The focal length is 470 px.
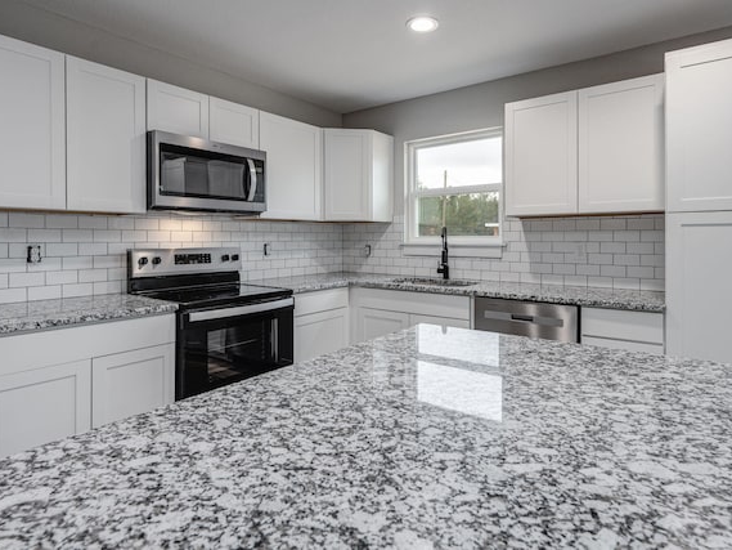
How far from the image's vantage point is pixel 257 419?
32.0 inches

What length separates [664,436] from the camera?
728 mm

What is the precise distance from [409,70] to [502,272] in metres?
1.64

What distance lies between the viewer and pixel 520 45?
2908mm

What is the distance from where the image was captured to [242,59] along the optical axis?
3160 millimetres

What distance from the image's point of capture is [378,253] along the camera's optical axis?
4.27m

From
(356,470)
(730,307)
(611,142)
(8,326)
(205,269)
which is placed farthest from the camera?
(205,269)

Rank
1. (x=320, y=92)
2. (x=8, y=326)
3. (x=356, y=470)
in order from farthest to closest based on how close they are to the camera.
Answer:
(x=320, y=92) > (x=8, y=326) > (x=356, y=470)

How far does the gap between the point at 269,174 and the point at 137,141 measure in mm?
960

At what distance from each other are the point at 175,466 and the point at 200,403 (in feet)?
0.84

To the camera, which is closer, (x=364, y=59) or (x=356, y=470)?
(x=356, y=470)

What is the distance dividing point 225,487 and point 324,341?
289cm

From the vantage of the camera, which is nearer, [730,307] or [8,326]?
[8,326]

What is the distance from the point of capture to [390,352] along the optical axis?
49.7 inches

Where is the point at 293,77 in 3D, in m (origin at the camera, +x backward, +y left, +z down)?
(-3.50, 0.54, -1.48)

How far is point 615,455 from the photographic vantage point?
667mm

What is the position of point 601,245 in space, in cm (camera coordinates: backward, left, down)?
(-312, -159, -20)

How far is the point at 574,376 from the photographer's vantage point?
104cm

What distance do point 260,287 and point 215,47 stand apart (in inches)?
60.9

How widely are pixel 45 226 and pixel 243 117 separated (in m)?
1.35

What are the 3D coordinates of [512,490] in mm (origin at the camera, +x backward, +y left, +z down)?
(-580, -184, 269)

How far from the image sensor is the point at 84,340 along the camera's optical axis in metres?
2.10

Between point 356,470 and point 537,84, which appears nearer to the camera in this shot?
point 356,470
